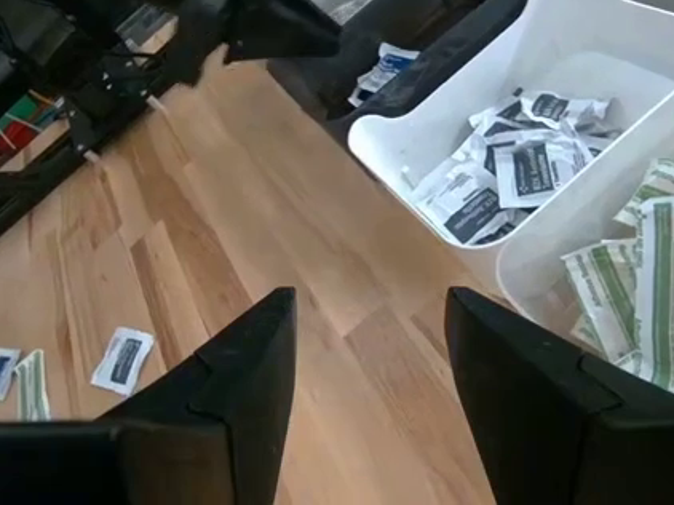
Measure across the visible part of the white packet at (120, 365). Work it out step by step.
Actual span ≈ 5.0 cm
Edges: (111, 388), (135, 331)
Span in pixels = √((135 − 111)² + (388 − 331)²) = 62 px
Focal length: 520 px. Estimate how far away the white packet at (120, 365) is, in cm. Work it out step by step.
Depth = focal length × actual span / span in pixels = 520 × 5.0 / 62 = 41.9 cm
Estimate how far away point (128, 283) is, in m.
0.493
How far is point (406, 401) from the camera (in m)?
0.302
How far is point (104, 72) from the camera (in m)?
0.674
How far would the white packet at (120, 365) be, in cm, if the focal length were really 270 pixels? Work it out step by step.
Depth = focal length × actual span / span in pixels = 270 × 5.0 / 62 = 21.8 cm
